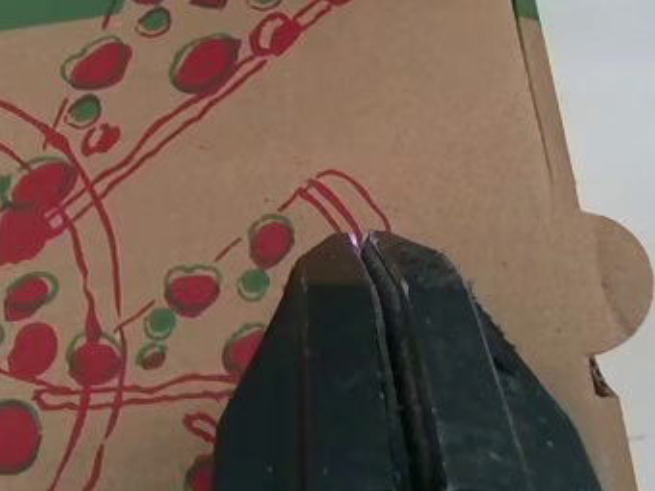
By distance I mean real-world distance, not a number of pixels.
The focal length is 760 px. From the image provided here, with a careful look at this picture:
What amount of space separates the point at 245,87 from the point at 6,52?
0.048 meters

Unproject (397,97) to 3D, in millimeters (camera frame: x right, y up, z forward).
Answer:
(11, 23, 117)

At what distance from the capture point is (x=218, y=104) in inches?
4.83

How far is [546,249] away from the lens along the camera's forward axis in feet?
0.340

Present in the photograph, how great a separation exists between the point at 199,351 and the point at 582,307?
5.2cm

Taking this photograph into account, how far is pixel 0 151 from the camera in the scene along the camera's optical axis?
12.7 centimetres

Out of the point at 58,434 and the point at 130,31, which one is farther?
the point at 130,31

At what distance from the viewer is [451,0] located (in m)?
0.122

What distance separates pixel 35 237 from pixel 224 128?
0.035m

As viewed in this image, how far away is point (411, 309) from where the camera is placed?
0.076m

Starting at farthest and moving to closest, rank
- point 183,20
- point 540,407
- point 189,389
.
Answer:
point 183,20 → point 189,389 → point 540,407

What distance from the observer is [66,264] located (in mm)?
117

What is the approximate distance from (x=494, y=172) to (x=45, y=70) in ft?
0.263

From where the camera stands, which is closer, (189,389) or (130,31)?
(189,389)

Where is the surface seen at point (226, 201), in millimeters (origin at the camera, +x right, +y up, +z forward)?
(-15, 7, 116)

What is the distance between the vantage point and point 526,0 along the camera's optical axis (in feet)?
0.393

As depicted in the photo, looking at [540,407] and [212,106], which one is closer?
[540,407]

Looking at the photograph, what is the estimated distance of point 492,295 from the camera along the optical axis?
0.103 metres

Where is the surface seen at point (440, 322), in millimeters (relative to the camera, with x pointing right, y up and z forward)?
(11, -7, 73)

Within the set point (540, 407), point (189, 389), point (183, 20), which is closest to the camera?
point (540, 407)

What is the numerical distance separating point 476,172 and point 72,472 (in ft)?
0.229

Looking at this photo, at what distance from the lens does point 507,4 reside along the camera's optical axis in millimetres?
120
